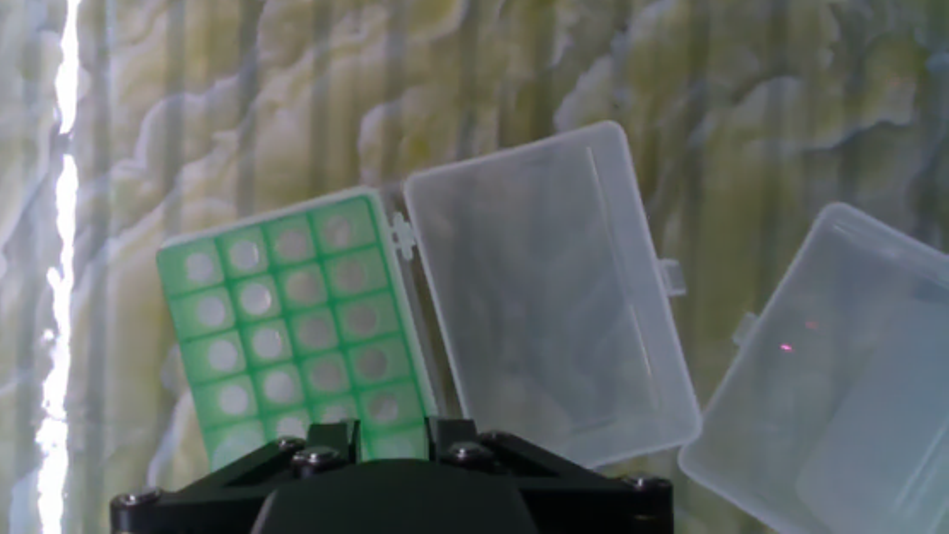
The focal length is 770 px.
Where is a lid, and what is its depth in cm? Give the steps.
Location: (544, 271)
Opposite edges: (513, 149), (598, 464)
Apparent size = √((598 − 513)² + (464 − 149)²) = 326 px
Real size ≈ 17.5 cm
Distance = focal length × real size / apparent size = 770 × 17.5 / 326 = 41.3 cm
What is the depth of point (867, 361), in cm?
40.6
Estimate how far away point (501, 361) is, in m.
0.42
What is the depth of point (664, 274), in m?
0.40
